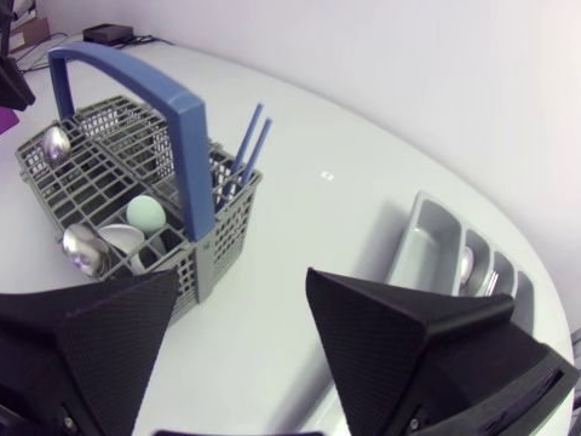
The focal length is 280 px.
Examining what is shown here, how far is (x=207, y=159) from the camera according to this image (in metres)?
0.140

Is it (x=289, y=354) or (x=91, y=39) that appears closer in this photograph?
(x=289, y=354)

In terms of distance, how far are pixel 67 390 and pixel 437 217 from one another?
0.428 meters

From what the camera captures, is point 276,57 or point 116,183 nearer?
point 116,183

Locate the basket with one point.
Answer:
(220, 236)

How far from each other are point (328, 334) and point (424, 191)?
33.8 centimetres

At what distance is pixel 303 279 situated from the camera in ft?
0.996

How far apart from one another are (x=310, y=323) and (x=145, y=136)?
0.248m

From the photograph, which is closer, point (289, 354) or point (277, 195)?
point (289, 354)

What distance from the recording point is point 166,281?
0.320 ft

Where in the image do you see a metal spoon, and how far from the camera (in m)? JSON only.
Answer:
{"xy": [55, 143], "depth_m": 0.168}

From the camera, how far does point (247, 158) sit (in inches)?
16.21

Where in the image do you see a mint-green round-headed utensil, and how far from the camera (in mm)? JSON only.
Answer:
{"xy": [147, 214], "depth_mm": 155}

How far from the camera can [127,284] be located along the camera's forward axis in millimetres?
72

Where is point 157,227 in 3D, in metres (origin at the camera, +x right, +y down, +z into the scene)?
(-0.085, 0.007, 0.163)

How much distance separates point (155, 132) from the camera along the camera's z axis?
0.227 meters

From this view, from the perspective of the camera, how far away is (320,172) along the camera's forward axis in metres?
0.430

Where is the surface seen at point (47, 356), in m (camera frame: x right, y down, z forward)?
(-0.046, 0.029, 0.033)

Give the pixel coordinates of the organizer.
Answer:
(415, 236)

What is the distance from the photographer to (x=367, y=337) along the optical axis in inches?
2.81

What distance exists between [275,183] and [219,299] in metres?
0.190
